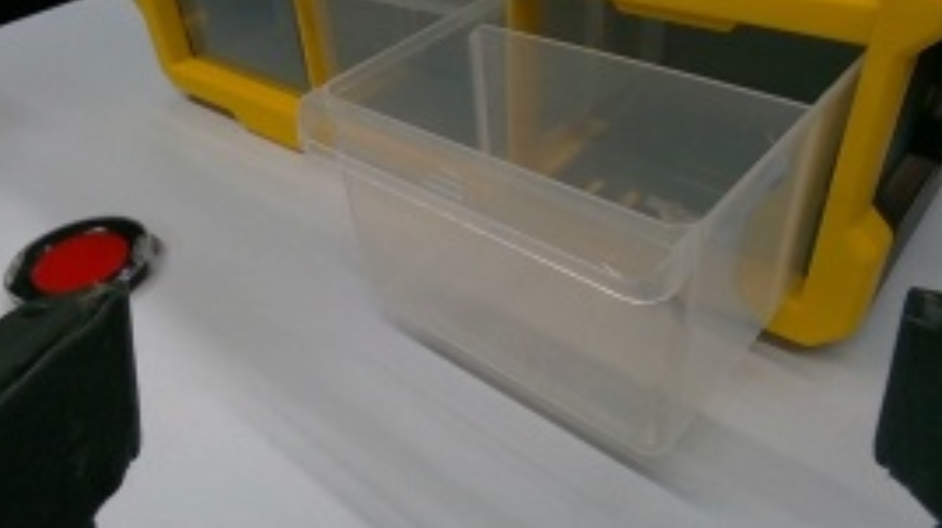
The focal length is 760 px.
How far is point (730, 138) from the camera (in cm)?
21.0
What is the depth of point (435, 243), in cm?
21.4
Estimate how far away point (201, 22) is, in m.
0.429
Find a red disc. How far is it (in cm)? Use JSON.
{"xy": [89, 257], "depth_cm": 32.9}
